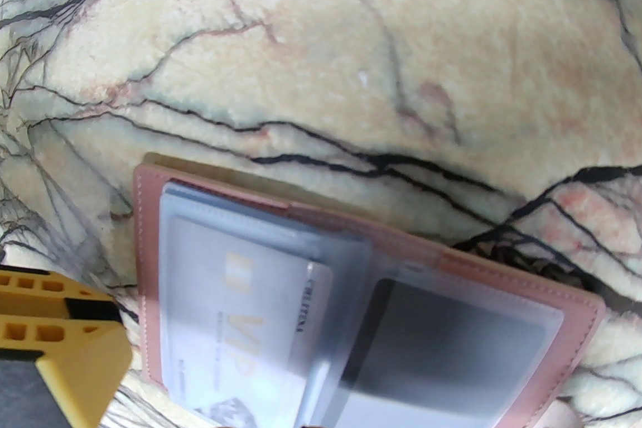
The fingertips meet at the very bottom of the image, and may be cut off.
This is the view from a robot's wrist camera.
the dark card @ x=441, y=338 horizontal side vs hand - Right.
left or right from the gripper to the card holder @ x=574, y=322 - Right.
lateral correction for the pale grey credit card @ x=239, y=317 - Left.
